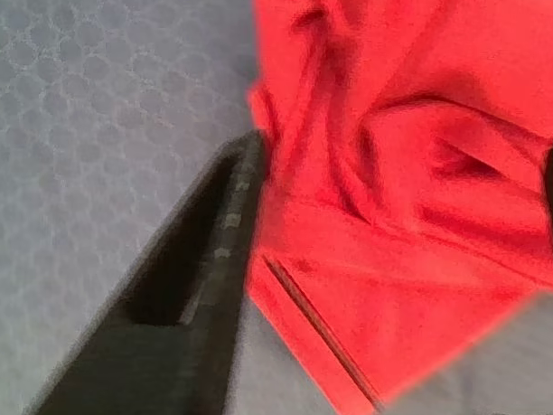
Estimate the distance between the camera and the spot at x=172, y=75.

About 5.8 inches.

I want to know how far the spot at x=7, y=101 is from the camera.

About 5.9 inches.

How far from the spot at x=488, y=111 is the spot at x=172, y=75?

About 3.1 inches.

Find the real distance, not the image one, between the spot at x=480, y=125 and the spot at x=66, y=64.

About 4.0 inches.

